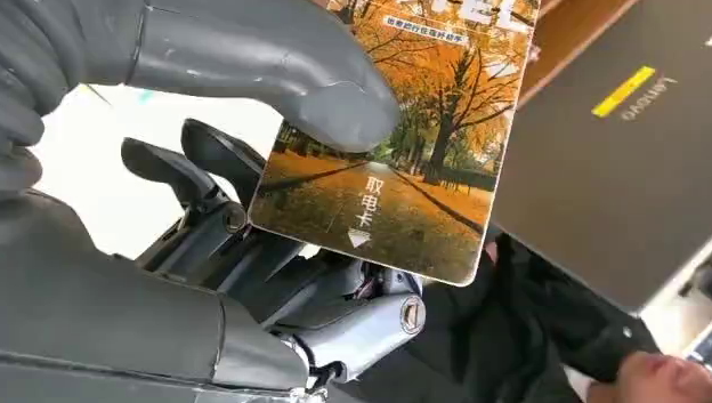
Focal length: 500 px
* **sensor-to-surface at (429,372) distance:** 58 cm
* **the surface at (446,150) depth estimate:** 12 cm
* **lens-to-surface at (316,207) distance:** 12 cm
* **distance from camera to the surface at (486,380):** 58 cm
